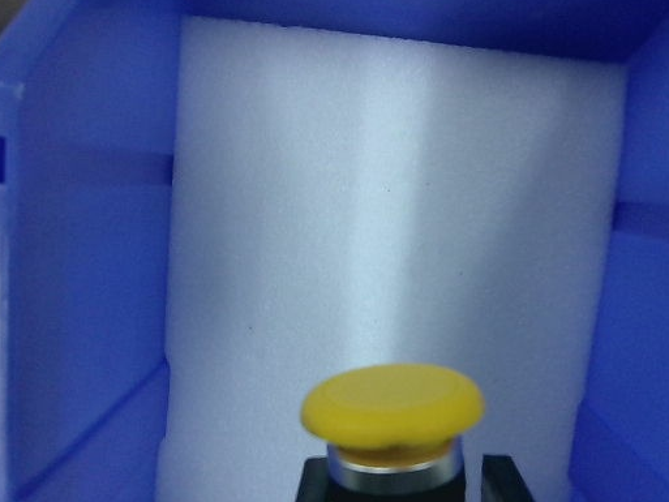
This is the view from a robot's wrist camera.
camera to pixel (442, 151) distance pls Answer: 23.5 cm
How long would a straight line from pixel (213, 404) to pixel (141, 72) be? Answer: 13.0 cm
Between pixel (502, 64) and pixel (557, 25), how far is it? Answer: 2.4 cm
